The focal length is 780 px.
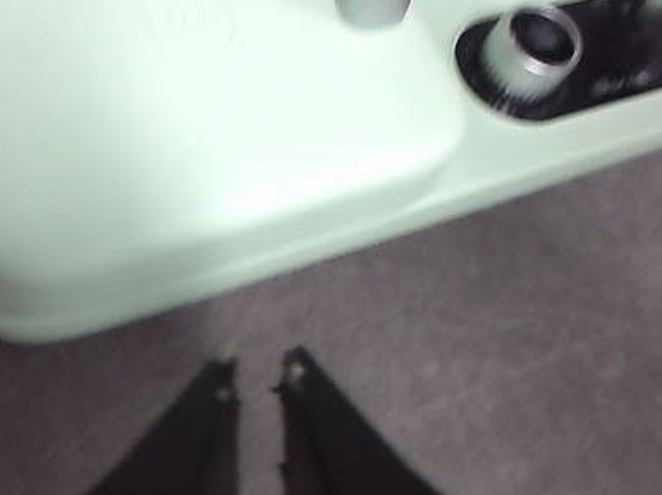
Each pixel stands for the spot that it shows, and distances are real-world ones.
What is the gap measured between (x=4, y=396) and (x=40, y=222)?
9.2 centimetres

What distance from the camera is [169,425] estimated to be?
0.10 meters

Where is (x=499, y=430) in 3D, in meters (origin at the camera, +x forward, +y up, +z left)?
(0.315, -0.070, -0.064)

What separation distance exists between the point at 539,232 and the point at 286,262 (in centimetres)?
14.2

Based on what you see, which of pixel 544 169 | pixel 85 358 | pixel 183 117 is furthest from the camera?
pixel 544 169

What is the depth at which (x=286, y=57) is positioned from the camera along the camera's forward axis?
0.814 feet

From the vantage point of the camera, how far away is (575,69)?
0.32m

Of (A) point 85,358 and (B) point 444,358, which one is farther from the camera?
(B) point 444,358

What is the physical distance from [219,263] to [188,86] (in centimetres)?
5.6

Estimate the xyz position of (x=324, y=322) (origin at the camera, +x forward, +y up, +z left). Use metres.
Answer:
(0.312, -0.029, 0.003)

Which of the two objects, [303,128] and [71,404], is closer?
[303,128]

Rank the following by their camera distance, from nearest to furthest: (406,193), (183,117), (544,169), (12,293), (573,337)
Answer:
(12,293) → (183,117) → (406,193) → (544,169) → (573,337)

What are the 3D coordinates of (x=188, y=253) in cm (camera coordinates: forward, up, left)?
(22.5, -0.2, 4.1)

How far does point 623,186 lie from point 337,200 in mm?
197

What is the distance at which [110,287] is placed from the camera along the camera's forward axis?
220 millimetres

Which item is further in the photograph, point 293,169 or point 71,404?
point 71,404

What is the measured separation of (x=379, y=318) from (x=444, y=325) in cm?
2.8

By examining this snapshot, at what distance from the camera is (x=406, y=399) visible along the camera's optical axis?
30.9 centimetres

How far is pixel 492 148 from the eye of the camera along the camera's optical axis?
295 mm

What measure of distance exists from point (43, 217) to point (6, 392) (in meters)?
0.09

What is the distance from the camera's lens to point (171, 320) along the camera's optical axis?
29.5 centimetres

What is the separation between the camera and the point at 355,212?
25.4 cm

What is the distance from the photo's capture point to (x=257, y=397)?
0.960ft
